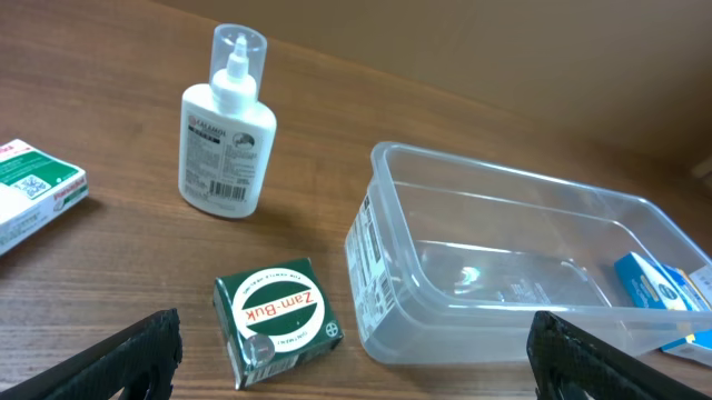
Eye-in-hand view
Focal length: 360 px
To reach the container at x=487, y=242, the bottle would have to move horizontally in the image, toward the right.
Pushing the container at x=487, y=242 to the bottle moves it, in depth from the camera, closer
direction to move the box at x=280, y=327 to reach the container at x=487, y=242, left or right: right
